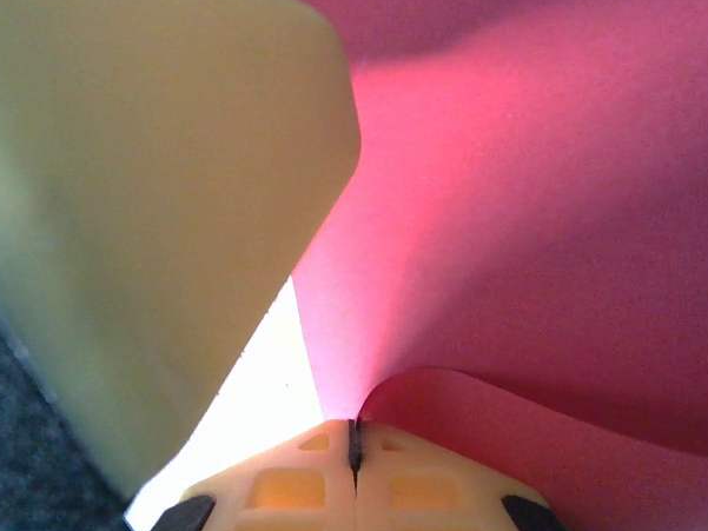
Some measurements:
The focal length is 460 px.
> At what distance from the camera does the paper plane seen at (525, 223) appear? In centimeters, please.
6.3 cm
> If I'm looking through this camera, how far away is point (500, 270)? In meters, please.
0.068 m
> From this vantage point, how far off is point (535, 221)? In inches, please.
2.4 in
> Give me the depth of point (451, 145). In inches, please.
2.6 in
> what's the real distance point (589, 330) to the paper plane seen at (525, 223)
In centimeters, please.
1.7 cm
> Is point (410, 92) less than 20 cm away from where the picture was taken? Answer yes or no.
yes
